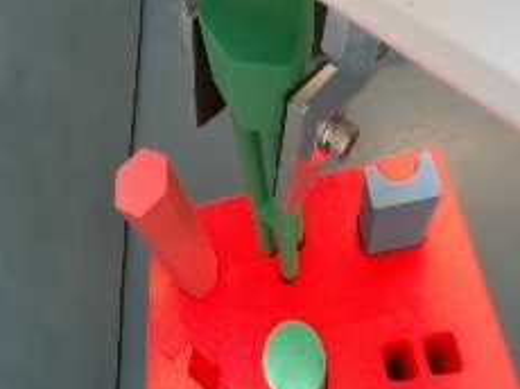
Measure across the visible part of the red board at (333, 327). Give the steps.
Actual size ≈ 23.0 cm
Opposite edges: (150, 327), (498, 327)
Apparent size = 498 - 150 = 348 px
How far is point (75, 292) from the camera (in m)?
0.312
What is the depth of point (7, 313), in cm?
27.5
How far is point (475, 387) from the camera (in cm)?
20.4
